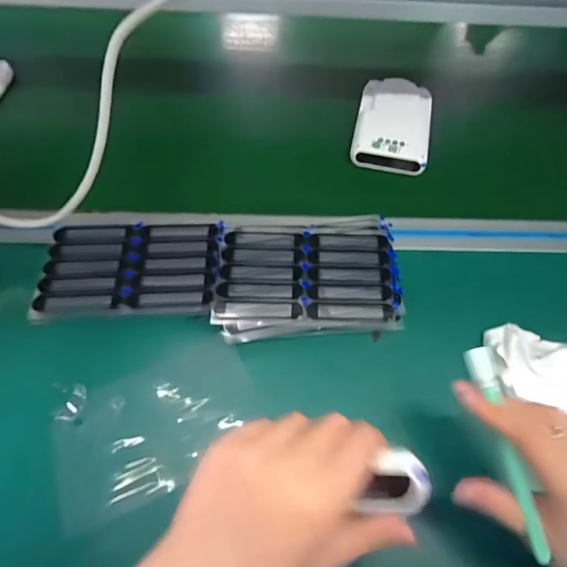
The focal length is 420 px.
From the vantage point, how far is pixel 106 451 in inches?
15.58

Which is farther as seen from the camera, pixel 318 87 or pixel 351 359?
pixel 318 87

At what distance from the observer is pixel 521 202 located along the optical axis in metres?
0.802

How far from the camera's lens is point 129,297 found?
0.418 m

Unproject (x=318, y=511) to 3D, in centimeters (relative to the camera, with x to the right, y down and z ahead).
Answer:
(1.7, 10.3, 20.0)

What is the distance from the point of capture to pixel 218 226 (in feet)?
1.476

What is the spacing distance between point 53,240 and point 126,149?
33.5 cm

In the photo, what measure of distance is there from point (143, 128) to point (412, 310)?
0.547 meters

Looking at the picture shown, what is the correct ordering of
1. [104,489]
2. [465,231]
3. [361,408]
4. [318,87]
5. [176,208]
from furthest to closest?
[318,87] > [176,208] > [361,408] > [465,231] > [104,489]

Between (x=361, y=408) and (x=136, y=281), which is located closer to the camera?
(x=136, y=281)

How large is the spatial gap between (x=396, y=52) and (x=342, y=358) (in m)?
0.636

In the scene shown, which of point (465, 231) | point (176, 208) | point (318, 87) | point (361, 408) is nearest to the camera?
point (465, 231)

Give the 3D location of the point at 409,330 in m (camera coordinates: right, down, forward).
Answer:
(0.192, 0.070, 0.626)

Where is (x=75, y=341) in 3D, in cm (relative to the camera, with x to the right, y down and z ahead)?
(-19.6, 5.3, 42.8)

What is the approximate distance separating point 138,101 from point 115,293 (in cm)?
44.5

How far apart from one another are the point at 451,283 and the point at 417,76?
537mm

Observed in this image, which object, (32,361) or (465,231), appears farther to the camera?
(465,231)

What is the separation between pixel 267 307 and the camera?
0.395 metres

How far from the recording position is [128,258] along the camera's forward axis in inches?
17.19

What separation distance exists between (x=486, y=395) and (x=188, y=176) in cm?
64.6

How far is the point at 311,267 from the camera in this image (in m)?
0.407

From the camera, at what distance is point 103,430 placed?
40.0 centimetres

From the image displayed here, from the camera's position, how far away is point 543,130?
696mm
